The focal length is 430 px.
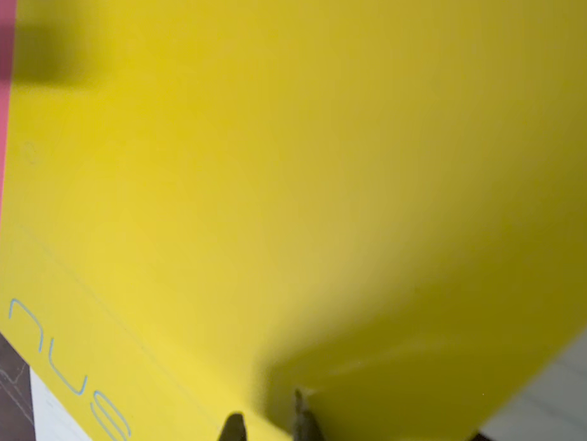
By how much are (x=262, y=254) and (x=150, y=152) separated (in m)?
0.036

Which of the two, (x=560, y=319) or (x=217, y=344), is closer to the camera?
(x=560, y=319)

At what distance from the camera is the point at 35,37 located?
0.386ft

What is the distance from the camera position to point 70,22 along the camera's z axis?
4.18 inches

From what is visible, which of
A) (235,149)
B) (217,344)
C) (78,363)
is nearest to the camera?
(235,149)

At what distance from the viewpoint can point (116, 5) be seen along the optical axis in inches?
3.70

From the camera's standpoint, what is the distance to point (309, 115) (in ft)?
0.252

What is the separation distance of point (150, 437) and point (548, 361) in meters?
0.114

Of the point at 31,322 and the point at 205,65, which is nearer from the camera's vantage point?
the point at 205,65

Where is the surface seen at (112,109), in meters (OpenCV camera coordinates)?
(-0.045, -0.026, 0.103)

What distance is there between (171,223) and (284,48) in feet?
0.159

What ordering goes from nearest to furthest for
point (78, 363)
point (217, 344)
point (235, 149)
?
point (235, 149)
point (217, 344)
point (78, 363)

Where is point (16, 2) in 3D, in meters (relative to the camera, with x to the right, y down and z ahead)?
(-0.083, -0.061, 0.119)

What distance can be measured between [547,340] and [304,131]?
50mm

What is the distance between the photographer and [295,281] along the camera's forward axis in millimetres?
89

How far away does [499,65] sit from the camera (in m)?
0.062

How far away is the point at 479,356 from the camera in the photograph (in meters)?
0.076

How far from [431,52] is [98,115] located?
0.083 metres

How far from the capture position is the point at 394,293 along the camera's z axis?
3.15 inches

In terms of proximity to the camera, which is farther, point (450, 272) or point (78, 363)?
point (78, 363)

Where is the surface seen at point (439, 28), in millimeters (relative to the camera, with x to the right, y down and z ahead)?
(22, -27, 63)

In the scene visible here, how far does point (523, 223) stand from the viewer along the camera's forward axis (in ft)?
0.220

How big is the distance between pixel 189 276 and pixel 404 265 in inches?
2.06
